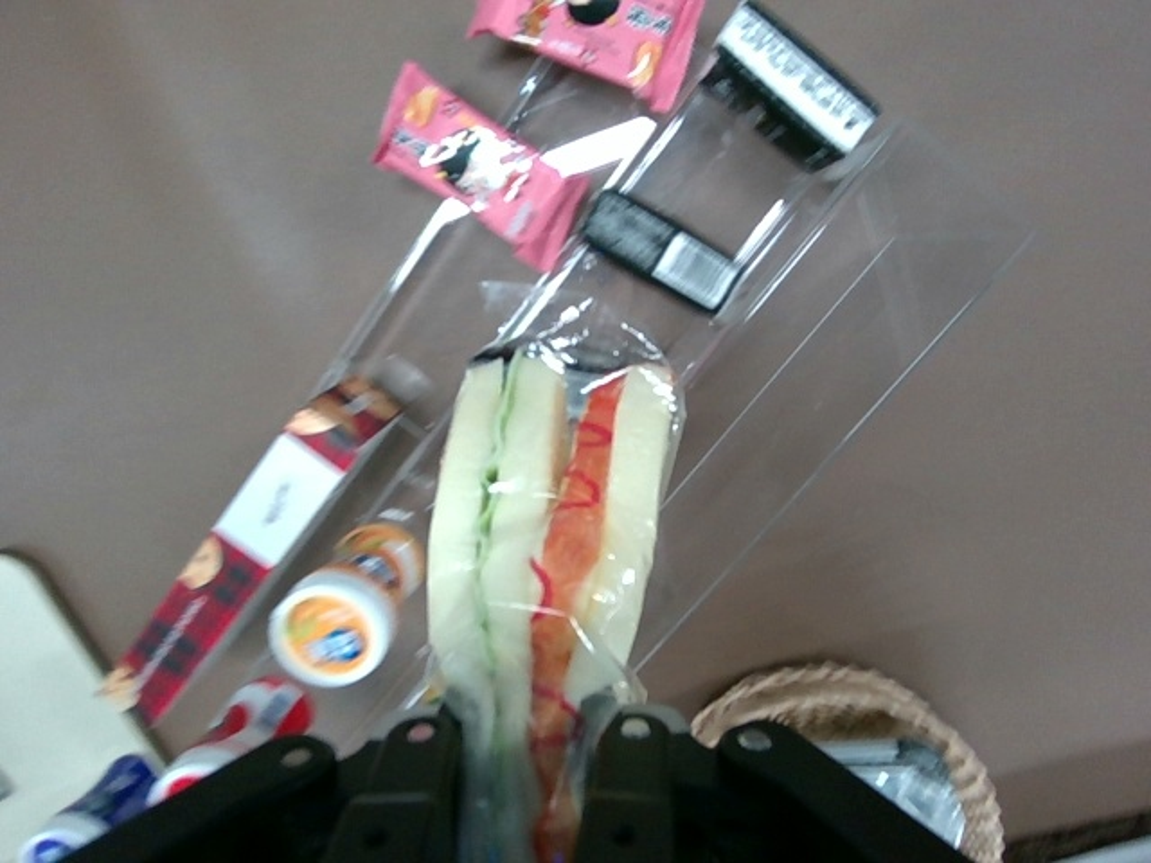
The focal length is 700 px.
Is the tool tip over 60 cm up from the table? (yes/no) No.
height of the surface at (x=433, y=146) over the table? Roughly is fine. 7 cm.
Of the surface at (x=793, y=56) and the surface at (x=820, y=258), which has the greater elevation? The surface at (x=793, y=56).
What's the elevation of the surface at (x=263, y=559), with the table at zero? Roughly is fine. 11 cm.
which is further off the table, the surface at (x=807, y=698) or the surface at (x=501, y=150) The surface at (x=501, y=150).
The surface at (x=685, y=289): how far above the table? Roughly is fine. 14 cm.
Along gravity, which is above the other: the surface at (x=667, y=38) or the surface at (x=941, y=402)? The surface at (x=667, y=38).
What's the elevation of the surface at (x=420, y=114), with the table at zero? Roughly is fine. 7 cm.
